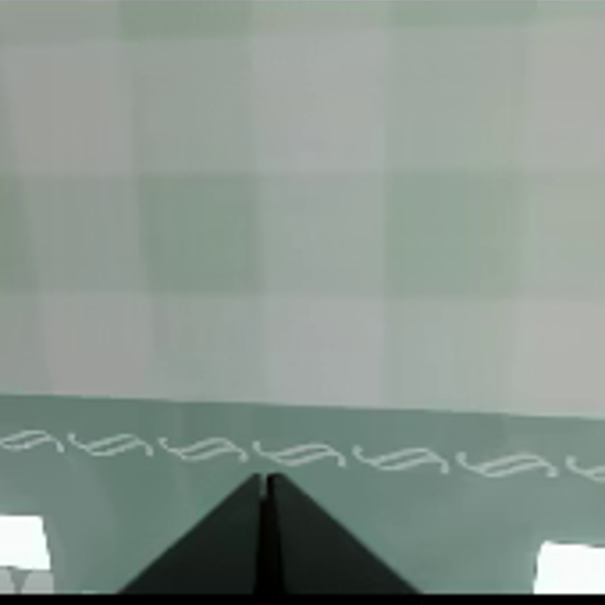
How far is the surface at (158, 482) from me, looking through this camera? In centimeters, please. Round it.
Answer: The surface at (158, 482) has a depth from the camera of 31 cm.
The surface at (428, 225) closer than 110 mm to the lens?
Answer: No
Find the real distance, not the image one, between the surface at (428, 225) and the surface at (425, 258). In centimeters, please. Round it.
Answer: Going straight from the surface at (428, 225) to the surface at (425, 258) covers 1 cm.
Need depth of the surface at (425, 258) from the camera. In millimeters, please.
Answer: Along the camera's viewing axis, the surface at (425, 258) is 268 mm out.
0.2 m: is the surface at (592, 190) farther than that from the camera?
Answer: Yes
